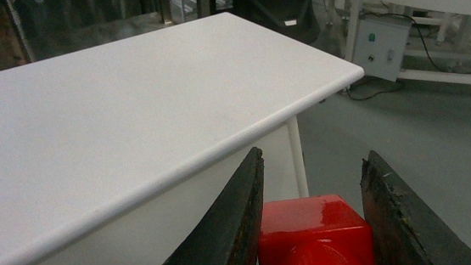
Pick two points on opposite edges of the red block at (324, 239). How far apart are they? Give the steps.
Real size ≈ 2.8 cm
Edge pixels: (259, 239), (372, 239)
Apparent size = 372 - 259 = 113 px
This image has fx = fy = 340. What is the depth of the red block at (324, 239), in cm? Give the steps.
Depth = focal length × real size / apparent size = 340 × 2.8 / 113 = 8.4 cm
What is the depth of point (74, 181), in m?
0.436
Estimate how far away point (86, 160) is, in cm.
46.7
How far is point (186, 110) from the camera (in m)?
0.578
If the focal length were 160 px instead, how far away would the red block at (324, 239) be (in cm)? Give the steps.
Depth = focal length × real size / apparent size = 160 × 2.8 / 113 = 4.0 cm
